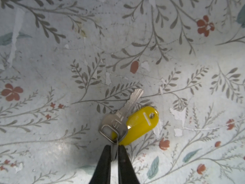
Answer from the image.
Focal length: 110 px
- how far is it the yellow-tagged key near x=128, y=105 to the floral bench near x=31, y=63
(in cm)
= 8.7
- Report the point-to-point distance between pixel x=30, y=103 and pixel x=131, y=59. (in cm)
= 9.3
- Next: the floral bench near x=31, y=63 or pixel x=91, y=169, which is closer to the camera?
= floral bench near x=31, y=63
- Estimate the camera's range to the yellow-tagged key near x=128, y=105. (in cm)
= 10.5
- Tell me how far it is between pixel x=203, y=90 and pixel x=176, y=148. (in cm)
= 6.4
